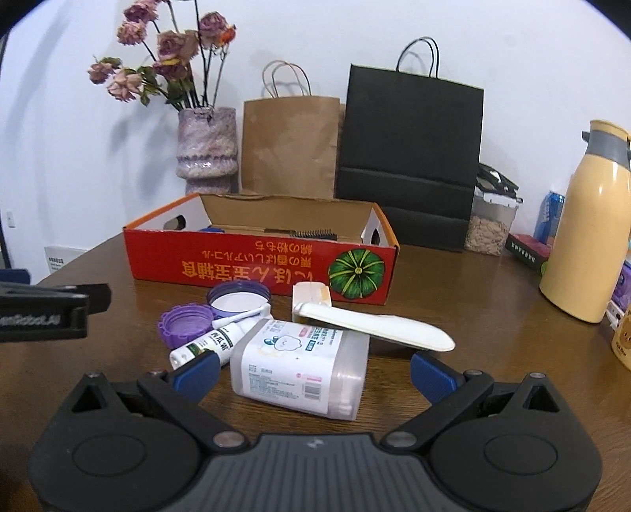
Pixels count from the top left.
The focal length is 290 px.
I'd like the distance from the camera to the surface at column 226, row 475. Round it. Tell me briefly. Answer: Around 4 cm.
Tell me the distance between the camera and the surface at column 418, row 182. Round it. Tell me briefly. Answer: The depth is 48 cm.
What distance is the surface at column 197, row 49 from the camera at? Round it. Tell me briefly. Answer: Roughly 36 cm from the viewpoint.
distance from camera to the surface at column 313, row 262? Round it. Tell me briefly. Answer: It's about 30 cm away.
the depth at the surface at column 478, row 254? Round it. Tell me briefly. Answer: Roughly 52 cm from the viewpoint.
